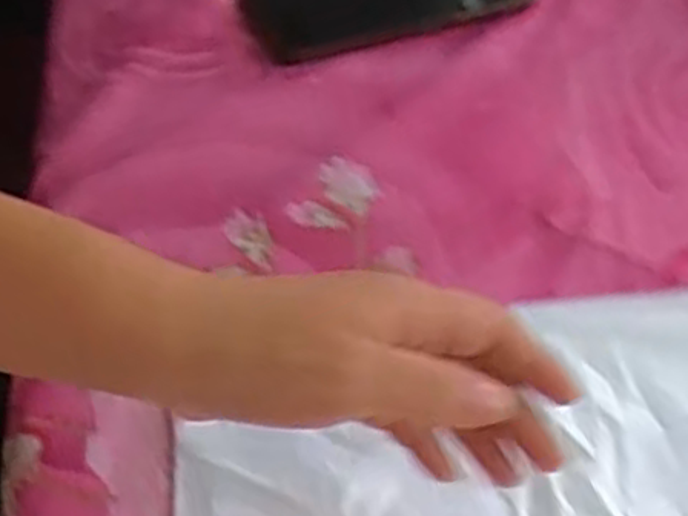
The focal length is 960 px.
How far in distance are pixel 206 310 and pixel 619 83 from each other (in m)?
0.34

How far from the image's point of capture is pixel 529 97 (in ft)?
1.76

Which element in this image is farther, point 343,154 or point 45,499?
point 343,154

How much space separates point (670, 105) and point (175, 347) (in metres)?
0.36

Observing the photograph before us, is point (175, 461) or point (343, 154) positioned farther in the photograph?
point (343, 154)

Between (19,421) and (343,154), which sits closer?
(19,421)

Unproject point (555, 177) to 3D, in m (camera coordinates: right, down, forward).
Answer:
(0.105, -0.040, 0.490)

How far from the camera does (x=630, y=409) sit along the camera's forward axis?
412mm

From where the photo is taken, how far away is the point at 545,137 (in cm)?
50.8

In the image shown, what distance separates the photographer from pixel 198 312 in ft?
0.92

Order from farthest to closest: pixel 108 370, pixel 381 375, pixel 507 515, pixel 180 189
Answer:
pixel 180 189 → pixel 507 515 → pixel 108 370 → pixel 381 375

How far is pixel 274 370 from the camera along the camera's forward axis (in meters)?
0.27

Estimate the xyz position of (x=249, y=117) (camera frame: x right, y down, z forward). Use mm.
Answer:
(-51, -75, 517)

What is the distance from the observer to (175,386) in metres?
0.28

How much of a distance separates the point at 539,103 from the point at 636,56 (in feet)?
0.24

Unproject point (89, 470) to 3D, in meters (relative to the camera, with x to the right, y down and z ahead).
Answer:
(-0.104, 0.087, 0.383)

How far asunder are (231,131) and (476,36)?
15.6cm

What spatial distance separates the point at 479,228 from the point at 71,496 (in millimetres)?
228

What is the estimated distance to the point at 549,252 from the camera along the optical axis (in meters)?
0.47

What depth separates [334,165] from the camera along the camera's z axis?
1.609 ft

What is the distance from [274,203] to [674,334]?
193mm

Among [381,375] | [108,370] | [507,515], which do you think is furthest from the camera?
[507,515]

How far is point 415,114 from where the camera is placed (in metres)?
0.52
